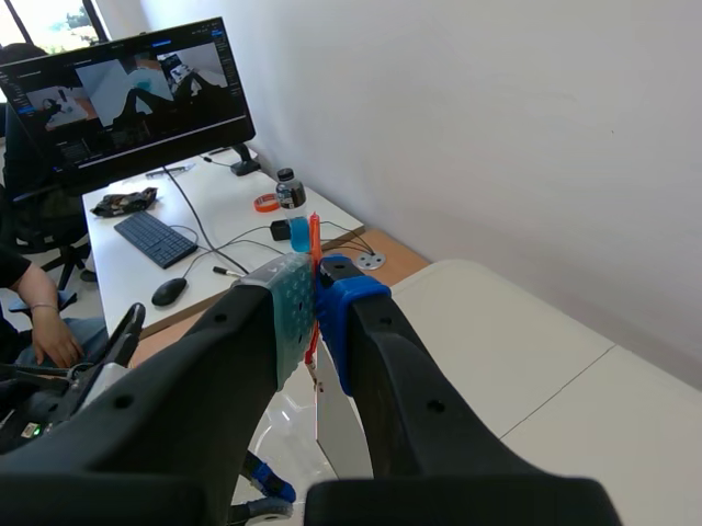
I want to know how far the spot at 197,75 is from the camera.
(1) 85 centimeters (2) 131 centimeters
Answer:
(2) 131 centimeters
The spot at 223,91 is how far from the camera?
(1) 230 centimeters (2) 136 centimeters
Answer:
(2) 136 centimeters
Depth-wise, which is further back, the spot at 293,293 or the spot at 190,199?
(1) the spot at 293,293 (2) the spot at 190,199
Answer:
(2) the spot at 190,199
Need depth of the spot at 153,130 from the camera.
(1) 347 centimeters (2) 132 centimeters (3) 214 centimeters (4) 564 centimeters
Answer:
(2) 132 centimeters
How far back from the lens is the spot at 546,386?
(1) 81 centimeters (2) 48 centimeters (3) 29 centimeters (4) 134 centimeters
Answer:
(2) 48 centimeters
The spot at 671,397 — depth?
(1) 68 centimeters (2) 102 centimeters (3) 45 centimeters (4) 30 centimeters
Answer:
(3) 45 centimeters
